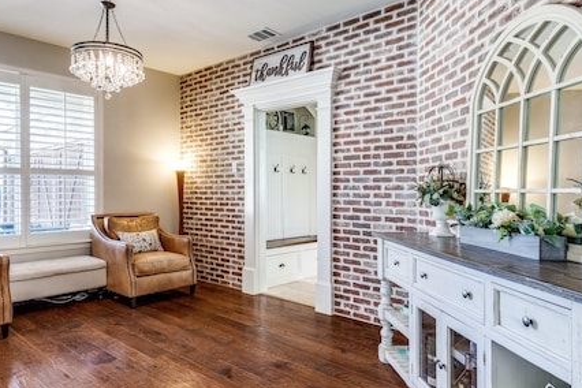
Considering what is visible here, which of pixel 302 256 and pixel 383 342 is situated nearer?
pixel 383 342

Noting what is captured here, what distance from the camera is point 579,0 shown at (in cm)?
176

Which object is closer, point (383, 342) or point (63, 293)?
point (383, 342)

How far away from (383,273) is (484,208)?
838 millimetres

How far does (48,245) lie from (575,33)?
4580mm

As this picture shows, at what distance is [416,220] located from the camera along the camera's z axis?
10.9 feet

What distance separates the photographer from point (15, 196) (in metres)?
3.74

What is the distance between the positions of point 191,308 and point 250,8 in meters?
2.89

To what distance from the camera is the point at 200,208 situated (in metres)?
5.06

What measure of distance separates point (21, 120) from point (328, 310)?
366 cm

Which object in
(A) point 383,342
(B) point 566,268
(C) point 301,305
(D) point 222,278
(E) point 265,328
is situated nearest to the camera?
(B) point 566,268

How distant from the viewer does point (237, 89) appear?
4.42 m

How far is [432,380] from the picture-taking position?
221cm

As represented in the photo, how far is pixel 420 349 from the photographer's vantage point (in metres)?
2.30

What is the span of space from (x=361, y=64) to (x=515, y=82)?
1640mm

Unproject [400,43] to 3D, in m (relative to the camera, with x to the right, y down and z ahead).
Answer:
(0.91, -1.28, 3.40)

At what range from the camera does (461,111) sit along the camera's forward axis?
271 cm

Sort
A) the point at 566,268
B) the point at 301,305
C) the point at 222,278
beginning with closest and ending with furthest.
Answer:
the point at 566,268 → the point at 301,305 → the point at 222,278

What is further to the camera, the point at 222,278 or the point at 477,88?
the point at 222,278

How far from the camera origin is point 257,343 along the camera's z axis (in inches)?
120

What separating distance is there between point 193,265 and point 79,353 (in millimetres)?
1707

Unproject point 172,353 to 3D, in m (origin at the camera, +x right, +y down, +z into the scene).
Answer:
(-0.87, 1.16, 2.80)

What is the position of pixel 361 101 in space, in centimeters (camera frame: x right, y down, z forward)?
(62, -84, 362)
